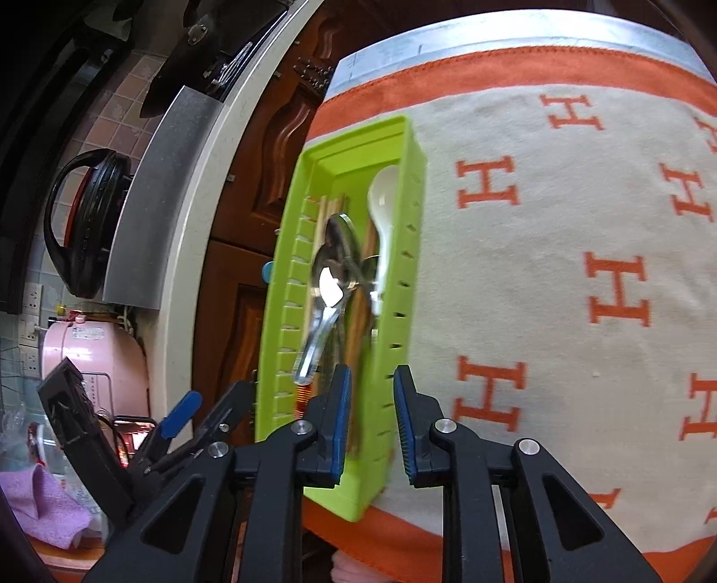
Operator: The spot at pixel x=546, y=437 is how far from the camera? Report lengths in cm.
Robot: Its depth is about 13.2 cm.
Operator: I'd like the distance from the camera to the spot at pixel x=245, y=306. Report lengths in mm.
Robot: Roughly 384 mm.
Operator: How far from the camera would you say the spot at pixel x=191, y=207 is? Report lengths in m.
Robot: It's about 0.271 m away.
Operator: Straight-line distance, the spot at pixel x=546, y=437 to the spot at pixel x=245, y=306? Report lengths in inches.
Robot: My estimate is 15.7 in.
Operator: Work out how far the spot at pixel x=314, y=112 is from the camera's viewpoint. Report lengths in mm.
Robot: Roughly 441 mm.
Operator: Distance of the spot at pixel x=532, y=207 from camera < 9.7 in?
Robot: yes
